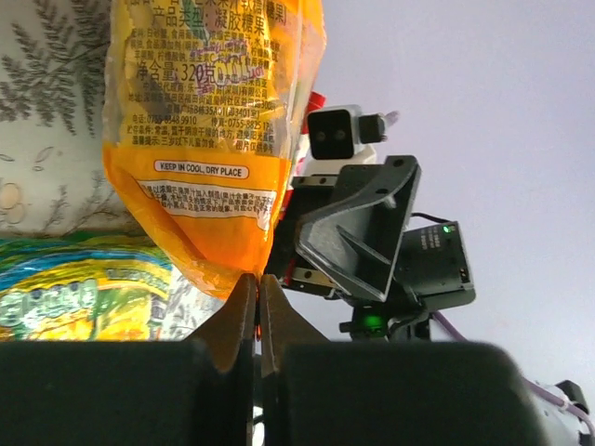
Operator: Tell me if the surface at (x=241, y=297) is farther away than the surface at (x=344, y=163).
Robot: No
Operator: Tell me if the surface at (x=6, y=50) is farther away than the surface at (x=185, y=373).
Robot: Yes
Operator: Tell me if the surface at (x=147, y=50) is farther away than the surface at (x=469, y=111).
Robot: No
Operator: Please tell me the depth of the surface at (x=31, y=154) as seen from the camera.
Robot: 0.142 m
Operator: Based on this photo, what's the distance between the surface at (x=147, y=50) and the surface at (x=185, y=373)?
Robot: 0.116 m
